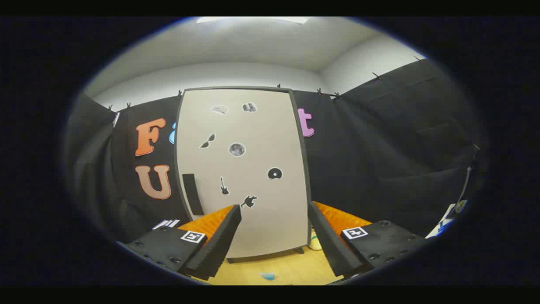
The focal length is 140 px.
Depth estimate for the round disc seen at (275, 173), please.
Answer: Roughly 430 mm
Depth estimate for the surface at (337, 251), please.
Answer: Roughly 57 mm
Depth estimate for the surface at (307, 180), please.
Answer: Roughly 453 mm
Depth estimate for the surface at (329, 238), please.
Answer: Roughly 76 mm
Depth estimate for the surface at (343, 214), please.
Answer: Roughly 105 mm
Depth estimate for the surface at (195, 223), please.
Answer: Roughly 95 mm
